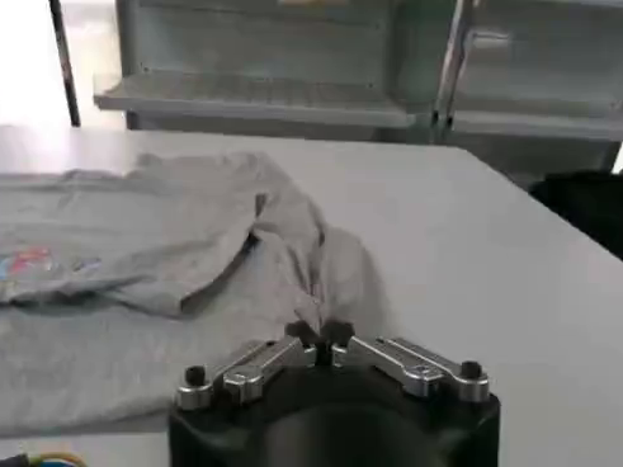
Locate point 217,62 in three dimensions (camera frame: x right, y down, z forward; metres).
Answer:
(-0.330, -0.598, 1.479)

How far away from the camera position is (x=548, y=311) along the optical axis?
1.082 ft

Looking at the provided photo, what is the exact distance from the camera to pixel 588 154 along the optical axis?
173.2 cm

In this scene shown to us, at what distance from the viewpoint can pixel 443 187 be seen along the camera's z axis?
560 mm

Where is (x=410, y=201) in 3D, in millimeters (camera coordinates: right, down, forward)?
(119, -39, 510)

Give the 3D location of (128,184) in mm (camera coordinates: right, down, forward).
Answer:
(-197, -53, 452)

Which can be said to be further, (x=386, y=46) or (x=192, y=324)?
(x=386, y=46)

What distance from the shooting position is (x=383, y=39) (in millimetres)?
1483

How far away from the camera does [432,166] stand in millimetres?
635

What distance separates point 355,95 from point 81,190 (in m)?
1.13

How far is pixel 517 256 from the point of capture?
406mm

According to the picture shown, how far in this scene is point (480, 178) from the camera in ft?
1.98

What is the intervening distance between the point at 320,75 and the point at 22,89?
1.20 metres

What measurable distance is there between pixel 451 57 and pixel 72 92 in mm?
949

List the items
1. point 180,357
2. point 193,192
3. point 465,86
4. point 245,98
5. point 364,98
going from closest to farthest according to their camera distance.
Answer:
point 180,357
point 193,192
point 245,98
point 364,98
point 465,86

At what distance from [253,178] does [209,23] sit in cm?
116.0

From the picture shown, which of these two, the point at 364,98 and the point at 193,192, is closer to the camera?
the point at 193,192

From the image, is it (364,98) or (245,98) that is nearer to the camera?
(245,98)

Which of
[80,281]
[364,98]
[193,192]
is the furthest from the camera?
[364,98]

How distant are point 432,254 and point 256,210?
17.3 centimetres

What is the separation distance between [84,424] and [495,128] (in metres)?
1.34

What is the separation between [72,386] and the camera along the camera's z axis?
217mm

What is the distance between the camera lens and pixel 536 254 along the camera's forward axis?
1.359 feet
